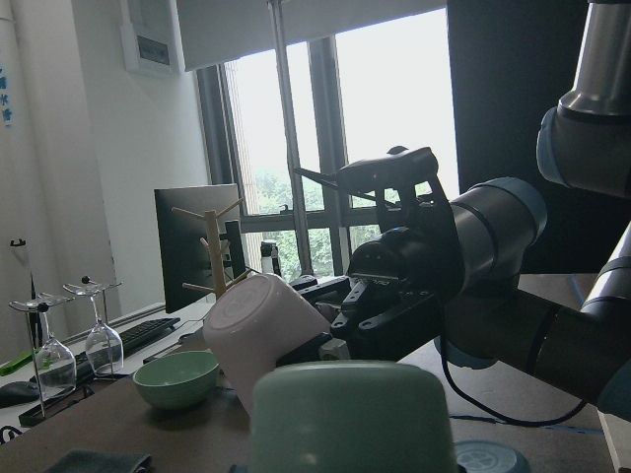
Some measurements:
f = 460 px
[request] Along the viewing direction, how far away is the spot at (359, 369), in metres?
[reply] Roughly 0.121 metres.
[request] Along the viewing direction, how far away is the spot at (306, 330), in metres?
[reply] Roughly 0.277 metres.
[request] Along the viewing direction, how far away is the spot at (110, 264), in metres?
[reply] Roughly 2.446 metres.
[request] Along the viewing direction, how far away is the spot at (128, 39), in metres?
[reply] Roughly 2.521 metres.
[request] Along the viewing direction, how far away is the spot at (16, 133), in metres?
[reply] Roughly 2.353 metres.
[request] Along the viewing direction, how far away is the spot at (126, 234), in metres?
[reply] Roughly 2.548 metres.
